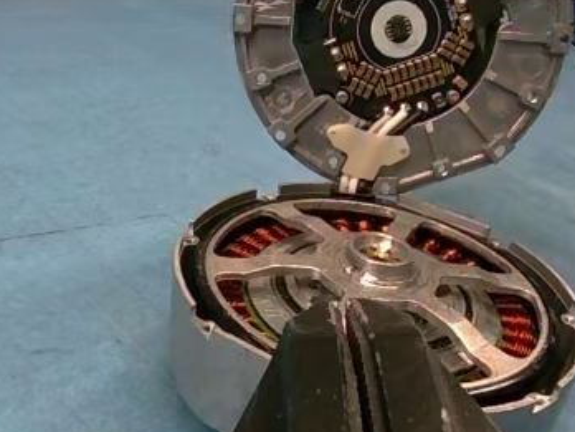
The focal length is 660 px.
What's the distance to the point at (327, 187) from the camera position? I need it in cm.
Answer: Around 18.6 cm.
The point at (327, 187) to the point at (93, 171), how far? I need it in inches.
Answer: Somewhere around 4.1 in.
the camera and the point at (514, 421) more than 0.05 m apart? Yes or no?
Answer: yes
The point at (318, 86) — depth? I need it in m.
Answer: 0.189 m, roughly.
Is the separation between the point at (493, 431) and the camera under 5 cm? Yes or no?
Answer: no
